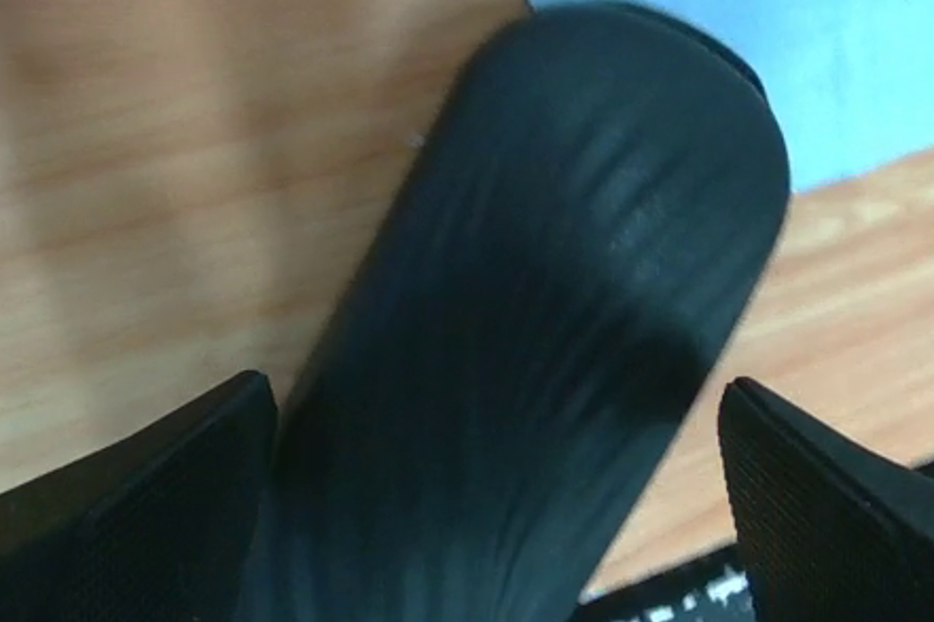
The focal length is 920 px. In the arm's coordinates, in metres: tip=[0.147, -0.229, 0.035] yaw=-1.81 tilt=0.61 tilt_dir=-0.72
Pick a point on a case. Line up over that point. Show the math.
Case: at (534, 333)
Going straight down, the gripper lands at: (483, 378)
Gap right in the image ≈ 0.009 m
Gap up in the image ≈ 0.007 m
Image right, in the arm's axes = (cos(yaw), sin(yaw)) = (cos(-1.81), sin(-1.81)) = (-0.237, -0.972)
Image up, in the arm's axes = (-sin(yaw), cos(yaw)) = (0.972, -0.237)
Move = gap right × image right + gap up × image up = 0.009 × (-0.237, -0.972) + 0.007 × (0.972, -0.237) = (0.005, -0.010) m
New position = tip + move = (0.147, -0.229) + (0.005, -0.010) = (0.152, -0.239) m
Length of the move = √(0.005² + (-0.010)²) = 0.011 m
Already lined up (within 0.02 m)? 0.011 < 0.02, so yes
